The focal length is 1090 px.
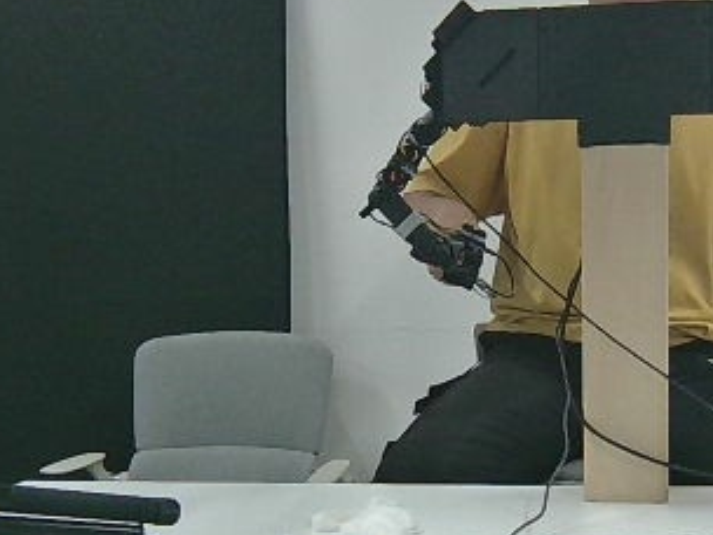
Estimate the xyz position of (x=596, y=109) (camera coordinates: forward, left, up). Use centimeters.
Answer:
(118.1, -25.9, 17.1)

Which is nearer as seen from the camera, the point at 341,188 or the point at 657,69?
the point at 657,69

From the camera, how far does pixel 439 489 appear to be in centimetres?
127.2

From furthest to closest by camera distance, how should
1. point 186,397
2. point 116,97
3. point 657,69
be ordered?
point 116,97 > point 186,397 > point 657,69

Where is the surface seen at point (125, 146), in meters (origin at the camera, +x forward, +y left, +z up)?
(2.479, 0.499, 0.259)

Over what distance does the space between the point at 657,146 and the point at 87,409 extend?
1.651 meters

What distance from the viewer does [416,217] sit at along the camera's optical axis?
146.3 centimetres

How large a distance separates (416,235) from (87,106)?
4.102ft

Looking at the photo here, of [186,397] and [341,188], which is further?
[341,188]

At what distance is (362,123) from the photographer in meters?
2.505

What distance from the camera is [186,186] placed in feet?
8.071

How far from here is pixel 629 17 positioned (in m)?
1.167

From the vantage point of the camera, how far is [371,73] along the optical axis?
2503mm

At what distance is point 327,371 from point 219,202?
0.457m

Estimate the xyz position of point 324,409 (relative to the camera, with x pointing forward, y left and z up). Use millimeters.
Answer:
(2285, 67, -297)

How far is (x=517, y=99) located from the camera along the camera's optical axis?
1204 millimetres

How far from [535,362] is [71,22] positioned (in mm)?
1463

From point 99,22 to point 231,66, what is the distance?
0.301 meters

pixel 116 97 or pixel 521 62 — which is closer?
pixel 521 62

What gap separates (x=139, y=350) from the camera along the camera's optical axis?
92.98 inches

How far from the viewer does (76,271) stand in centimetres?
248.3

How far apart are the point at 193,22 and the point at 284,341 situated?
729 millimetres

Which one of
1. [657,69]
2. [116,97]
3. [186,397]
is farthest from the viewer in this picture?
[116,97]
